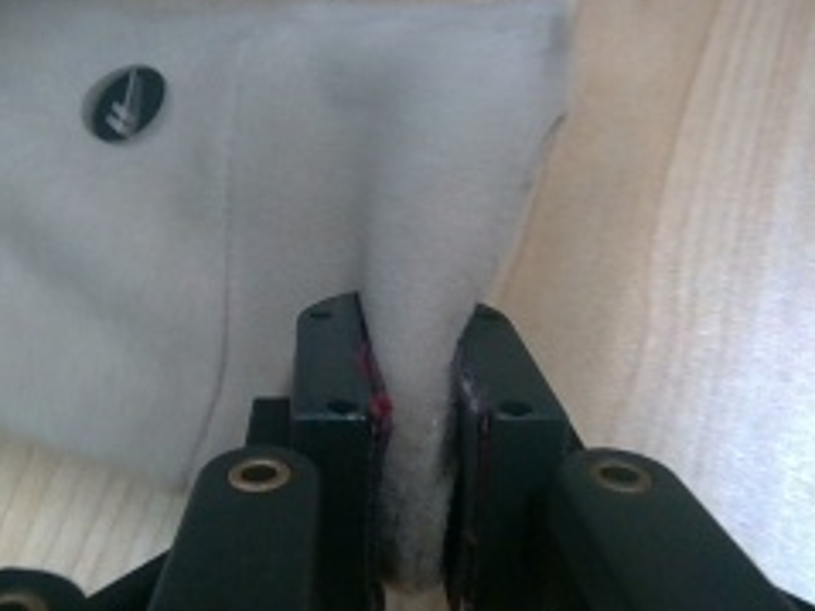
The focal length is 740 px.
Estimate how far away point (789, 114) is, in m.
0.120
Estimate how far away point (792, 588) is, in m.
0.096
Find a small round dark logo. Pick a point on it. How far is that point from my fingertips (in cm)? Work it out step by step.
Where the fingertips would meet: at (390, 384), depth ≈ 11.4 cm
Small round dark logo: at (124, 104), depth ≈ 14.5 cm
Ahead = object depth - fingertip depth = 14.5 - 11.4 = 3.1 cm
Right of the fingertips ≈ -5.0 cm
Down from the fingertips ≈ -5.3 cm
Total distance = √(ahead² + right² + down²) = √(3.1² + (-5.0)² + (-5.3)²) = 7.9 cm
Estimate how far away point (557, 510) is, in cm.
7.1
